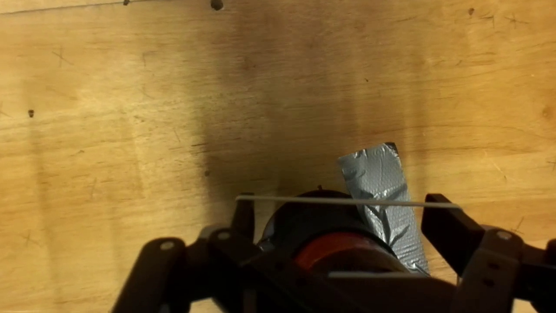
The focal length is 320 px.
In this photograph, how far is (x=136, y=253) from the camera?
0.862 feet

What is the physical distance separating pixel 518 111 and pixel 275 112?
0.673 ft

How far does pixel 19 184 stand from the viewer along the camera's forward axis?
0.254m

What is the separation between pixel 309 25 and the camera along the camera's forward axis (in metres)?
0.254

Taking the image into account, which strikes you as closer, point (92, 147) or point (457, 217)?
point (457, 217)

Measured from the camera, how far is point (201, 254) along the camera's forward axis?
112 mm

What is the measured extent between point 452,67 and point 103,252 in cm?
32.5

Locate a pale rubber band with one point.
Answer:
[286, 200]

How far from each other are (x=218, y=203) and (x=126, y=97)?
112 millimetres

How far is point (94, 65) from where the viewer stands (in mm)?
249

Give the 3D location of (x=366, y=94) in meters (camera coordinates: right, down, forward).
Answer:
(0.071, -0.052, 0.262)

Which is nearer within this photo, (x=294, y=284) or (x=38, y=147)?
(x=294, y=284)

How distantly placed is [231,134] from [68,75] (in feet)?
0.439

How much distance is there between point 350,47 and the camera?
25.8 centimetres

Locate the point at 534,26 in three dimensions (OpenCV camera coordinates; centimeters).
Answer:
(21.0, -10.8, 26.3)

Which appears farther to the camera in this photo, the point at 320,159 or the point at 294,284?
the point at 320,159

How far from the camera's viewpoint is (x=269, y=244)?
258 millimetres

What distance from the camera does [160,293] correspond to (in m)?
0.086
